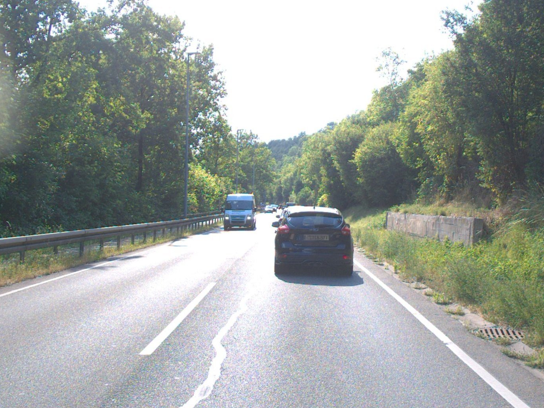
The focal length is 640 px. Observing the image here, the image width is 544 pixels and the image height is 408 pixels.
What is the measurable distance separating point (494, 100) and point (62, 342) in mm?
14327

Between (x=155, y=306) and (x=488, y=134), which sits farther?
(x=488, y=134)

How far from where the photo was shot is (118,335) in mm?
7531

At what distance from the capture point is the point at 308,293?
431 inches

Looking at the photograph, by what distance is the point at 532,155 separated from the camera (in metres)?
17.2

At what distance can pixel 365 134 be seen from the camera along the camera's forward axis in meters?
48.0

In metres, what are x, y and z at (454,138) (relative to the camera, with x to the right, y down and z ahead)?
(7.42, -2.55, 25.62)

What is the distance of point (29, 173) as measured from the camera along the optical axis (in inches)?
952

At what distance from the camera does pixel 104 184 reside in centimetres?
3164

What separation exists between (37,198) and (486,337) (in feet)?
64.2

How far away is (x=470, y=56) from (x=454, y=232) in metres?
5.10

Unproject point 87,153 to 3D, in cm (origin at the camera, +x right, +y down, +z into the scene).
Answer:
(-769, -203, 2716)

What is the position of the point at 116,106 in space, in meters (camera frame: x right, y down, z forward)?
(-7.74, -4.63, 32.35)

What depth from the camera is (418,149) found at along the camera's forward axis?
113ft

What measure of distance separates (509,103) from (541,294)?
11.6m

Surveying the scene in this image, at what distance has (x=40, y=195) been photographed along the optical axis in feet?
76.7

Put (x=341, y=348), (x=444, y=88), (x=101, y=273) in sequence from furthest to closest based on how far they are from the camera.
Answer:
(x=444, y=88), (x=101, y=273), (x=341, y=348)

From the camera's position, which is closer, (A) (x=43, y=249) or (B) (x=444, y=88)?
(A) (x=43, y=249)

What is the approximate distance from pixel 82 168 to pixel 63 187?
2441 millimetres

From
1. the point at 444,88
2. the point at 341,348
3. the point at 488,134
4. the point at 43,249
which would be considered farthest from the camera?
the point at 444,88

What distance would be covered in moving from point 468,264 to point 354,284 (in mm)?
2243

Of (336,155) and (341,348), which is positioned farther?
(336,155)

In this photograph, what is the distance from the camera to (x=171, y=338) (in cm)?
724
